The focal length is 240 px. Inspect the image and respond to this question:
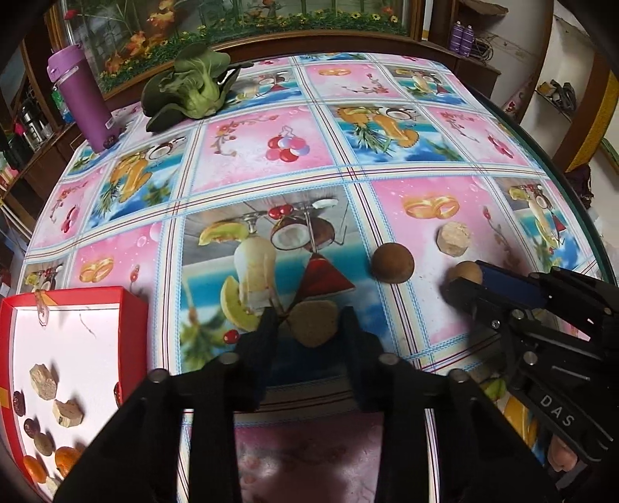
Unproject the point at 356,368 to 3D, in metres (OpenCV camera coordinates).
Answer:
(0.017, 0.040, 0.076)

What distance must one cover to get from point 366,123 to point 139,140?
29.6 centimetres

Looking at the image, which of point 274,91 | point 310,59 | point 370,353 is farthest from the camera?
point 310,59

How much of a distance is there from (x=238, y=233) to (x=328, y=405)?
4.58 inches

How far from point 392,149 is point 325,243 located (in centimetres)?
12.0

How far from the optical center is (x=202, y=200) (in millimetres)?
169

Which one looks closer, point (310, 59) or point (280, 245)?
point (280, 245)

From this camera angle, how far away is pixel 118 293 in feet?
0.343

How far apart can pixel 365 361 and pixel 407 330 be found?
0.053 m

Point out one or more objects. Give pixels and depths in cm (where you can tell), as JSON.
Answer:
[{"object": "purple bottle", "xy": [83, 101]}, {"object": "beige chunk", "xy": [453, 238], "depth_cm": 13.0}, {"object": "larger brown round fruit", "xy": [393, 263], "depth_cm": 11.6}, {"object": "red box", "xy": [135, 306], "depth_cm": 11.4}, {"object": "green leafy vegetable", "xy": [194, 91], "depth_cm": 20.2}]

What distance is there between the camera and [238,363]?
2.95 inches

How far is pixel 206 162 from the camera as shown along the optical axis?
7.63 inches

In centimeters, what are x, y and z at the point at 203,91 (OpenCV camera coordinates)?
(-12.1, -19.2, 21.0)

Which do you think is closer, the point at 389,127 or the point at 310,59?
the point at 389,127

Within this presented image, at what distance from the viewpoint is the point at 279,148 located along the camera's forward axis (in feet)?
0.642

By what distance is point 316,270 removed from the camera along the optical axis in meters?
0.137

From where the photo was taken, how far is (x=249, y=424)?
0.096 m

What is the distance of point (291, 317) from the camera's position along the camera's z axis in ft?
0.368
